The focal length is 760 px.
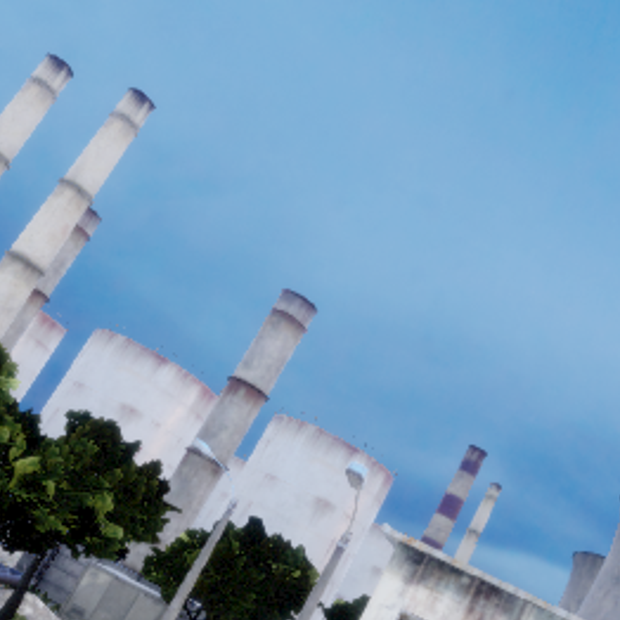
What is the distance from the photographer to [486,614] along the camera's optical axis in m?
21.4

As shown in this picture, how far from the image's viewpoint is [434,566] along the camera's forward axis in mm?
22409

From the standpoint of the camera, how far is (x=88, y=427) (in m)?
37.1

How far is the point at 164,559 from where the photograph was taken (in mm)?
41276

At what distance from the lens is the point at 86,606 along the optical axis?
43.6 metres

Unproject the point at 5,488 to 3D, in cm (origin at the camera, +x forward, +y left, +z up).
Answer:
(3016, 1099, -706)

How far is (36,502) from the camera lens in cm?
3080

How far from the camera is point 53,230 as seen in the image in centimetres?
5752

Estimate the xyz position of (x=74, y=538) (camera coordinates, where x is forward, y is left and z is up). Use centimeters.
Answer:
(3258, 950, -981)

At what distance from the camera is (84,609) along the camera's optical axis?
43.5m

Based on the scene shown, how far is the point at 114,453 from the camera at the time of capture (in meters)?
37.4

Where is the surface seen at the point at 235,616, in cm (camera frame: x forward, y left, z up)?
(4234, 421, -1777)
